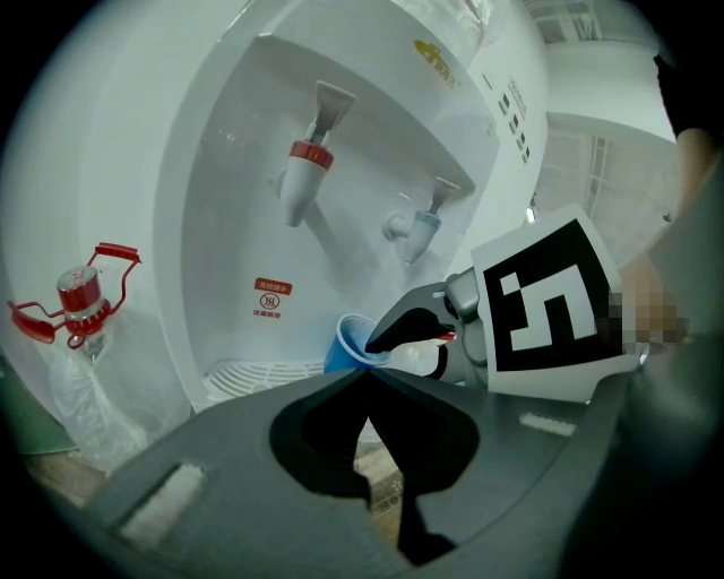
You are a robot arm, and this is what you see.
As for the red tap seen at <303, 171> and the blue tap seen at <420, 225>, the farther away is the blue tap.
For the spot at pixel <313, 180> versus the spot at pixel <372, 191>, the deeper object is the spot at pixel <372, 191>.
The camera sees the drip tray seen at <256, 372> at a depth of six inches.
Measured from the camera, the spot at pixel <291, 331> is seven inches away.
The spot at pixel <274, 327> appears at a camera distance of seven inches.
